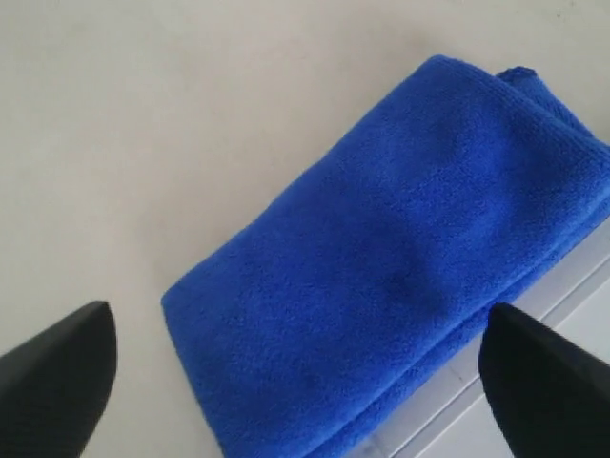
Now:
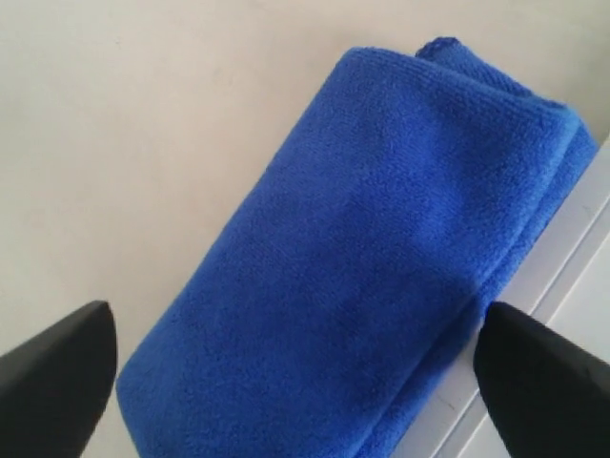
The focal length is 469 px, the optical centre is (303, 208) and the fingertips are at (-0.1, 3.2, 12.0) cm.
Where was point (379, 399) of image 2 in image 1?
[409, 358]
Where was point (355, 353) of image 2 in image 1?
[396, 317]
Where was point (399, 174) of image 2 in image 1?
[464, 176]
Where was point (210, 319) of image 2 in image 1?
[268, 262]
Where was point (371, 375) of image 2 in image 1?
[406, 337]
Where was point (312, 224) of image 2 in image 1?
[376, 202]
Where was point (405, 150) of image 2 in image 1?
[473, 157]
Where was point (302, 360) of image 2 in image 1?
[347, 313]
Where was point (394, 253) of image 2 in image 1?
[445, 242]
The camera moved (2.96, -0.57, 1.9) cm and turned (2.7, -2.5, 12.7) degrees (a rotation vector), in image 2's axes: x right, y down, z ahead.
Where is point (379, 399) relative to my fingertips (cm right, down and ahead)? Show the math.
In image 1: (409, 358)
Lens distortion: small
With the camera's turn undone = (409, 358) rotated by (-2.7, 2.5, -12.7) degrees = (466, 354)
Shift in x = 466 − 379 = 87 px
Pixels from centre = 466 − 303 = 163 px
Depth = (focal length × move right − pixels from centre × move ahead) / shift = (469 × 2.96 − 163 × 1.9) / 87 = (1388.24 − 309.7) / 87 = 1078.54 / 87 = 12.4 cm
Right of the camera = (x − centre x) × depth / focal length = (379 − 303) × 12.4 / 469 = 2.0 cm
Down from the camera = (y − centre y) × depth / focal length = (399 − 208) × 12.4 / 469 = 5.0 cm
Offset = (right, down, depth) − fingertips = (2.0, 5.0, 12.4) − (-0.1, 3.2, 12.0) = (2.1, 1.8, 0.4) cm
Between the fingers? maybe
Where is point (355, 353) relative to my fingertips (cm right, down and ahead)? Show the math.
In image 1: (396, 317)
Lens distortion: small
With the camera's turn undone = (396, 317) rotated by (-2.7, 2.5, -12.7) degrees = (443, 316)
Shift in x = 443 − 355 = 88 px
Pixels from centre = 443 − 303 = 140 px
Depth = (focal length × move right − pixels from centre × move ahead) / shift = (469 × 2.96 − 140 × 1.9) / 88 = (1388.24 − 266) / 88 = 1122.24 / 88 = 12.8 cm
Right of the camera = (x − centre x) × depth / focal length = (355 − 303) × 12.8 / 469 = 1.4 cm
Down from the camera = (y − centre y) × depth / focal length = (353 − 208) × 12.8 / 469 = 4.0 cm
Offset = (right, down, depth) − fingertips = (1.4, 4.0, 12.8) − (-0.1, 3.2, 12.0) = (1.5, 0.8, 0.8) cm
Between the fingers? yes
